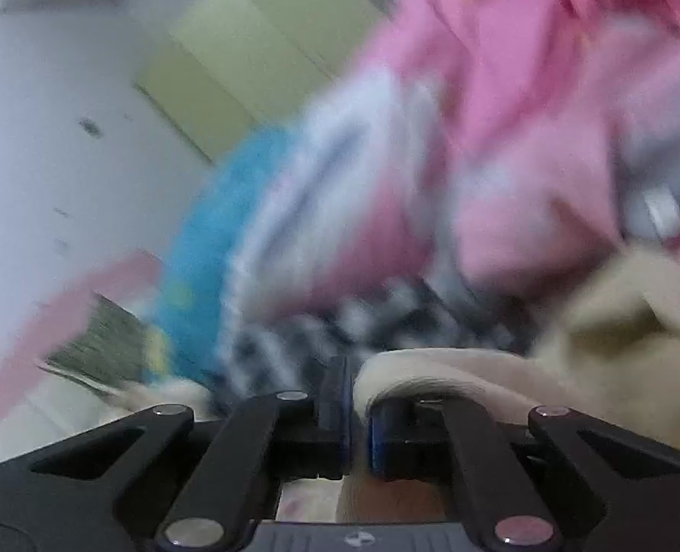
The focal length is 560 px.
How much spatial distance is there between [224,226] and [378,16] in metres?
1.449

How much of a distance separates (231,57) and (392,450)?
2.373 meters

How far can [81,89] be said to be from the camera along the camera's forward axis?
2.153 metres

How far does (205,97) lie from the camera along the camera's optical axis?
93.01 inches

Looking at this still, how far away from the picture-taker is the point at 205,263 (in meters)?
0.989

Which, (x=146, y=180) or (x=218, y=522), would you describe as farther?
(x=146, y=180)

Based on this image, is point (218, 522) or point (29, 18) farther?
point (29, 18)

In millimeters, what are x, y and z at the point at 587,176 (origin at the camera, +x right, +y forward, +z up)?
(239, 503, 94)

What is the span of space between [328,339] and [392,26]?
19.82 inches

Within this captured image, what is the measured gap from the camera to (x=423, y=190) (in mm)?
716

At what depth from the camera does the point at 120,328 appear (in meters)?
1.461

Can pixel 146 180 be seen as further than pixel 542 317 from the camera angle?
Yes

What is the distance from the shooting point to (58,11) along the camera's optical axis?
89.01 inches

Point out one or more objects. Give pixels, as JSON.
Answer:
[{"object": "khaki trousers", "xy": [630, 374]}]

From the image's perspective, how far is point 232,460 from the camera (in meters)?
0.078

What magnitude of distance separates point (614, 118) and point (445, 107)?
0.255 metres

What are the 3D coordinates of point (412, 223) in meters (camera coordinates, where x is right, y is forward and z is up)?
(0.094, 0.720, 0.068)

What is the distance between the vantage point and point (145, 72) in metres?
2.396
